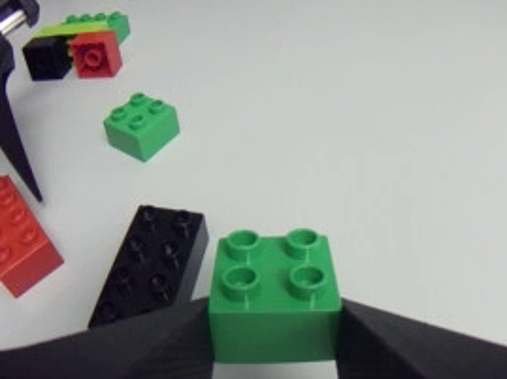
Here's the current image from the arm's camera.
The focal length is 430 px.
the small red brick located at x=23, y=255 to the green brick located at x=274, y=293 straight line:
12.9 cm
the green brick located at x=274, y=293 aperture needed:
3.1 cm
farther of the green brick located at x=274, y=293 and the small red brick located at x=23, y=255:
The small red brick
